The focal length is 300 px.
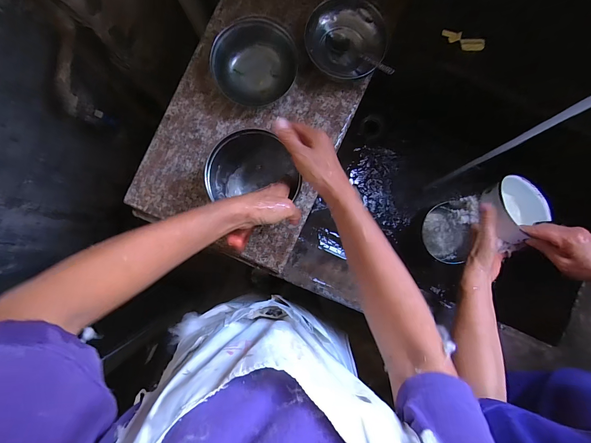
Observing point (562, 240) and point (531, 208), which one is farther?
point (531, 208)

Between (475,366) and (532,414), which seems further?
(475,366)

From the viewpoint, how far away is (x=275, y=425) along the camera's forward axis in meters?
0.21

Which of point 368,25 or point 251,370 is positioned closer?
point 251,370

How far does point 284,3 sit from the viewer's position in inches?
20.95

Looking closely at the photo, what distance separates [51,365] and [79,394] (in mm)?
28

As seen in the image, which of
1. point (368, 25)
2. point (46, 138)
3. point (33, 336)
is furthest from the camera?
point (46, 138)

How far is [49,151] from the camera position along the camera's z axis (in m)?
0.80

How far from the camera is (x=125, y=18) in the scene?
754 mm

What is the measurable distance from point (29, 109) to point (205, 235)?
0.71 meters

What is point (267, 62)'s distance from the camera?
1.661ft

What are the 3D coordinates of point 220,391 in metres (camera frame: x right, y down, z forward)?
(-0.056, 0.128, 0.224)

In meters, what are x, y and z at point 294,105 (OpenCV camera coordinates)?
(-0.002, -0.205, 0.525)

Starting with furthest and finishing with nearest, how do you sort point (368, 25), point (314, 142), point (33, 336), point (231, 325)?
1. point (368, 25)
2. point (231, 325)
3. point (314, 142)
4. point (33, 336)

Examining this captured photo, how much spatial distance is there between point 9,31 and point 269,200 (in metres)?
0.67

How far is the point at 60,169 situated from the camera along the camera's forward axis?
853 mm

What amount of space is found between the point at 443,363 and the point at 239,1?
24.58 inches

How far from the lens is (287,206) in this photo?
379mm

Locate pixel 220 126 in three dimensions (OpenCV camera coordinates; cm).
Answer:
(-13.1, -16.6, 52.1)

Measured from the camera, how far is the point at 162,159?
0.52 meters

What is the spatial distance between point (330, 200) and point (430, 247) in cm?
48.9

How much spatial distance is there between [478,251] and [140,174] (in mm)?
580

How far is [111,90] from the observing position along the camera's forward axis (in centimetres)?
86.7
